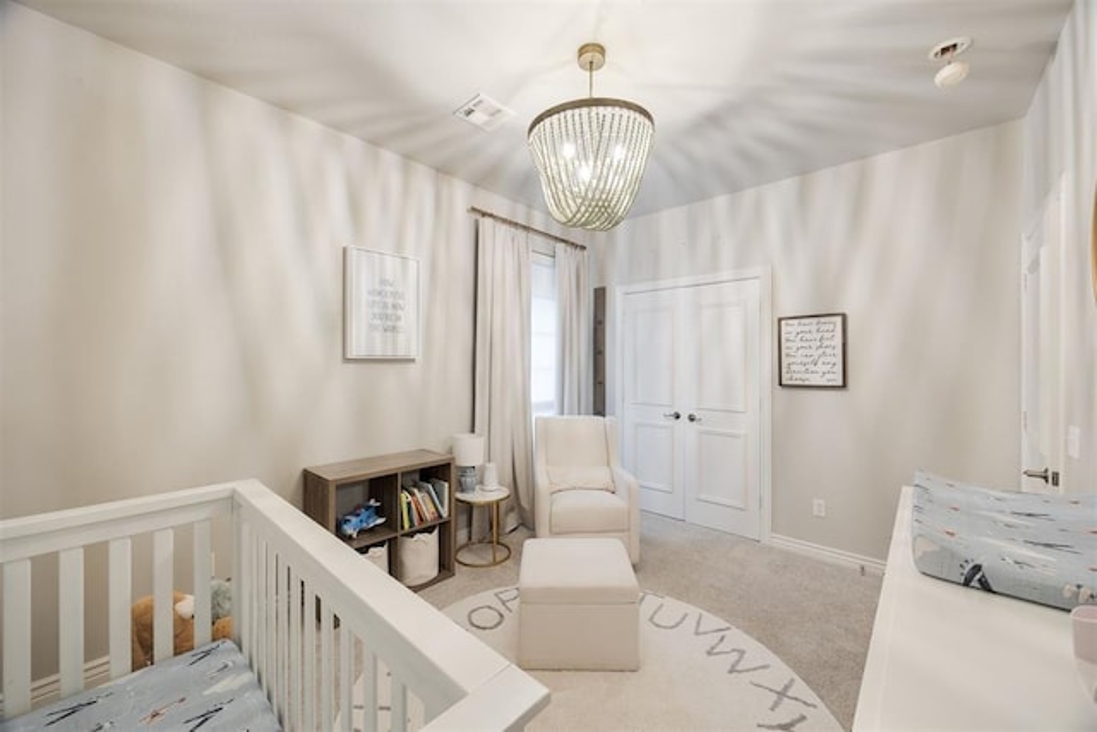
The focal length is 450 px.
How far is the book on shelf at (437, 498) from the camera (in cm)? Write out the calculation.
Endpoints: (422, 481), (446, 518)
Real span ~ 25.7 cm
Span in the image = sqrt((446 - 422)**2 + (518 - 481)**2) = 44 px
Distance = focal length * real span / span in the image = 450 * 25.7 / 44 = 262.8 cm
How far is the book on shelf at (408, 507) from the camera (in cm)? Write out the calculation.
Endpoints: (405, 489), (408, 530)
Real span ~ 23.0 cm
Span in the image = sqrt((408 - 405)**2 + (530 - 489)**2) = 41 px
Distance = focal length * real span / span in the image = 450 * 23.0 / 41 = 252.4 cm
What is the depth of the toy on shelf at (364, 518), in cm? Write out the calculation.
Endpoints: (338, 530), (381, 505)
Real span ~ 25.5 cm
Span in the image = sqrt((381 - 338)**2 + (530 - 505)**2) = 50 px
Distance = focal length * real span / span in the image = 450 * 25.5 / 50 = 229.5 cm
